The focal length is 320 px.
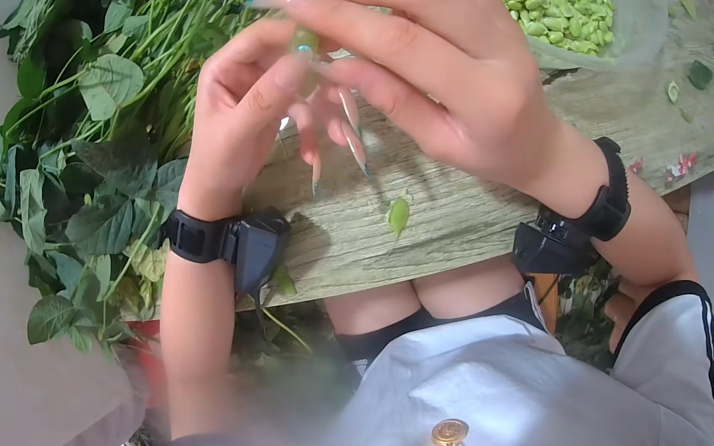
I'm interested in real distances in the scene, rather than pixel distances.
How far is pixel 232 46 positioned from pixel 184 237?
13.6cm

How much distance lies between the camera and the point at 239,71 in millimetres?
153

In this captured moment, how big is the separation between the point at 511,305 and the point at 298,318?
688 millimetres

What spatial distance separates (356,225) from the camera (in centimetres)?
25.5

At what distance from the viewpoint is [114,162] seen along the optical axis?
22.5cm

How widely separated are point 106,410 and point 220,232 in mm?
509

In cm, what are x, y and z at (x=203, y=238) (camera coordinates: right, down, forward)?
(-10.9, 1.2, 20.9)

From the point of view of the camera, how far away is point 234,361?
0.92 m

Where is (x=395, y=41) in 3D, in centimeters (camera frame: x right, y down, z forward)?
(1.3, -5.8, 9.0)

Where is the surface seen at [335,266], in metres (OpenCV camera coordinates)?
(-0.018, 0.036, 0.264)

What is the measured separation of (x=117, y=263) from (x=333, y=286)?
248mm

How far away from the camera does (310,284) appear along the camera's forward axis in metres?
0.27

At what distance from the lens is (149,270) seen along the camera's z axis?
279 mm

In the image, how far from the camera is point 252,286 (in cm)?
24.3

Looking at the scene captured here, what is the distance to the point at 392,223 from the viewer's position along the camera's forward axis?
24.6 cm

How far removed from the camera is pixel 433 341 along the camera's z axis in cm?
39.1

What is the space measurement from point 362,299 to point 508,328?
209 millimetres
